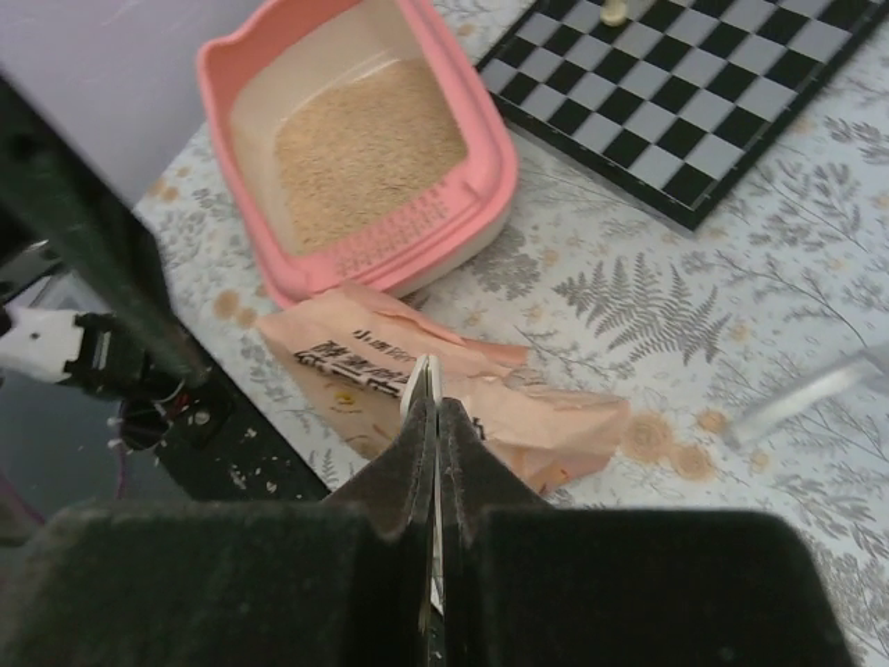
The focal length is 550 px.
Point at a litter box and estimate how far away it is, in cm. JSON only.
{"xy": [343, 40], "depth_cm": 65.3}
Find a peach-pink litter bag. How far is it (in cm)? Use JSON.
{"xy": [350, 343], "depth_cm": 41.8}
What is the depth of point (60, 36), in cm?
64.9
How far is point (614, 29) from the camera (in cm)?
57.0
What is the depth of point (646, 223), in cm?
52.2
